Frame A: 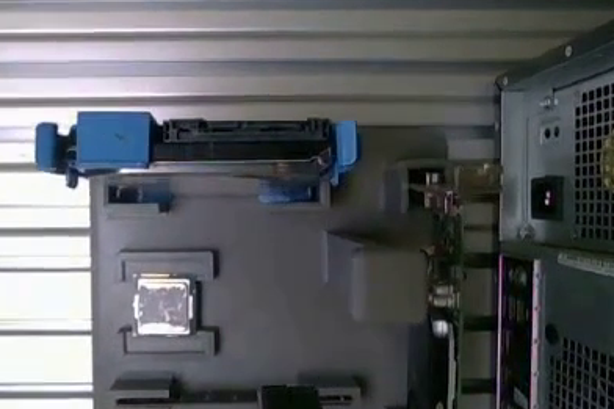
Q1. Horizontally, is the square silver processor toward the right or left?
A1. Left

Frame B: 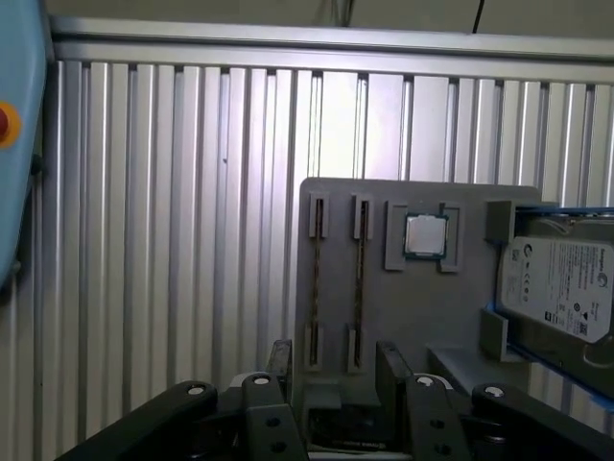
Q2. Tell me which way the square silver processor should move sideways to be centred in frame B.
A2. Left

